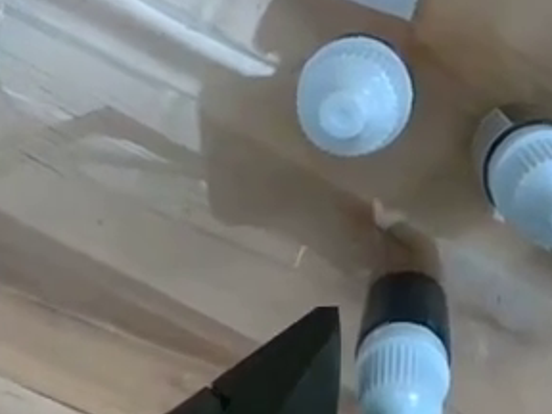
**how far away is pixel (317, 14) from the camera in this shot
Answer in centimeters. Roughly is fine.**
~13 centimeters

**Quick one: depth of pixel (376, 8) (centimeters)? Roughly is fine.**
~12 centimeters

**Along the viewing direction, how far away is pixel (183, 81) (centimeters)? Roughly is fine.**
~14 centimeters

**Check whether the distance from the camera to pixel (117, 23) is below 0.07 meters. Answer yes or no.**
no

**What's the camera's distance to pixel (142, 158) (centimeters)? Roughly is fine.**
~14 centimeters

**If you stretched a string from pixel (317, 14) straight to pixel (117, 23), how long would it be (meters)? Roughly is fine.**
~0.04 meters

